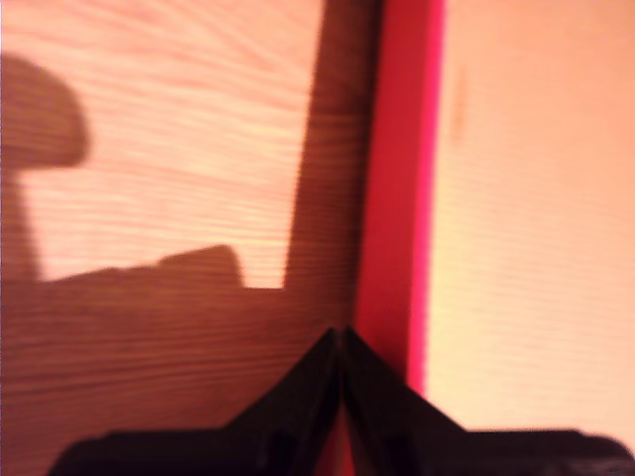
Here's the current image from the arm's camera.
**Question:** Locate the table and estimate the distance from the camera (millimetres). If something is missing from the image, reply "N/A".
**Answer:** (150, 150), 145 mm

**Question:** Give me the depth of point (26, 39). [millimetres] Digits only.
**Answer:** 126

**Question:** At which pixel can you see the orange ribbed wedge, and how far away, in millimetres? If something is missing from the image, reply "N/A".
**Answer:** N/A

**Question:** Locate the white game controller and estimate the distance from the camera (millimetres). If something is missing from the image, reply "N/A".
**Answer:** N/A

